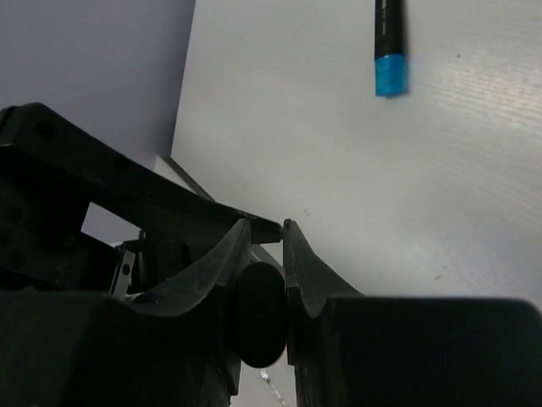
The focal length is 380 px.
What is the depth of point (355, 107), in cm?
37.2
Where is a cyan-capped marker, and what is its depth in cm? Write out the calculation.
Location: (389, 35)
Endpoints: (375, 35), (404, 35)
Apparent size = 404 - 375 = 29 px
Physical size ≈ 2.5 cm
Distance from the camera = focal length × physical size / apparent size = 380 × 2.5 / 29 = 32.8 cm
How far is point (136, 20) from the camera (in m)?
0.647
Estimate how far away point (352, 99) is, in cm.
37.4
